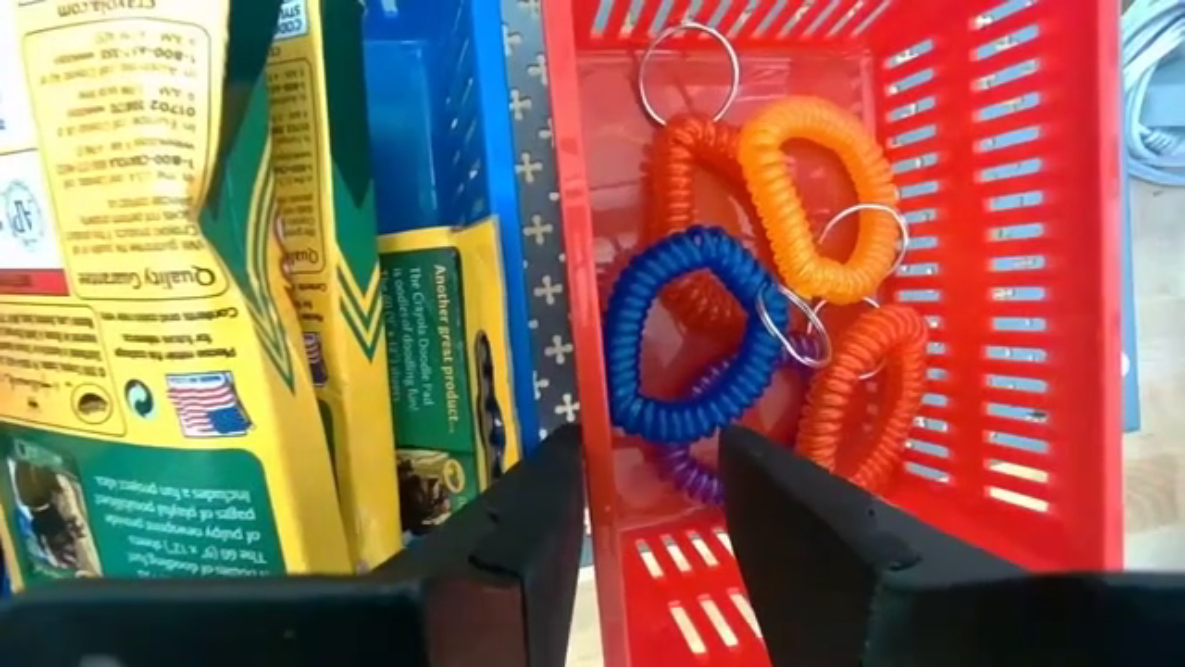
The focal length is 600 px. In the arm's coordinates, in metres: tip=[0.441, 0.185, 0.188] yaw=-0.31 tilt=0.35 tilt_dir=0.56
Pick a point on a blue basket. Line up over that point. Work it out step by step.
Blue basket: pixel (441, 151)
Where the gripper would land: (600, 403)
Error right in the image ≈ -0.037 m
Error up in the image ≈ 0.061 m
Image right, in the arm's axes = (cos(yaw), sin(yaw)) = (cos(-0.31), sin(-0.31)) = (0.952, -0.305)
Image up, in the arm's axes = (-sin(yaw), cos(yaw)) = (0.305, 0.952)
Move = error right × image right + error up × image up = -0.037 × (0.952, -0.305) + 0.061 × (0.305, 0.952) = (-0.017, 0.069) m
Goal = tip + move = (0.441, 0.185) + (-0.017, 0.069) = (0.424, 0.254) m
Length of the move = √((-0.017)² + 0.069²) = 0.071 m
Lined up before the move (within 0.02 m)? 0.071 ≥ 0.02, so no
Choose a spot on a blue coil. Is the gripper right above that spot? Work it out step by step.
Blue coil: pixel (673, 423)
Where the gripper would land: (600, 403)
Error right in the image ≈ 0.019 m
Error up in the image ≈ -0.007 m
Image right, in the arm's axes = (cos(yaw), sin(yaw)) = (cos(-0.31), sin(-0.31)) = (0.952, -0.305)
Image up, in the arm's axes = (-sin(yaw), cos(yaw)) = (0.305, 0.952)
Move = error right × image right + error up × image up = 0.019 × (0.952, -0.305) + (-0.007) × (0.305, 0.952) = (0.016, -0.012) m
Goal = tip + move = (0.441, 0.185) + (0.016, -0.012) = (0.457, 0.173) m
Length of the move = √(0.016² + (-0.012)²) = 0.02000 m
Lined up (within 0.02 m)? 0.02000 ≥ 0.02, so no
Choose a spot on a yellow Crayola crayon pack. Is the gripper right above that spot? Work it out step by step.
Yellow Crayola crayon pack: pixel (167, 473)
Where the gripper would land: (600, 403)
Error right in the image ≈ -0.076 m
Error up in the image ≈ 0.001 m
Image right, in the arm's axes = (cos(yaw), sin(yaw)) = (cos(-0.31), sin(-0.31)) = (0.952, -0.305)
Image up, in the arm's axes = (-sin(yaw), cos(yaw)) = (0.305, 0.952)
Move = error right × image right + error up × image up = -0.076 × (0.952, -0.305) + 0.001 × (0.305, 0.952) = (-0.072, 0.024) m
Goal = tip + move = (0.441, 0.185) + (-0.072, 0.024) = (0.369, 0.209) m
Length of the move = √((-0.072)² + 0.024²) = 0.076 m
Lined up (within 0.02 m)? 0.076 ≥ 0.02, so no
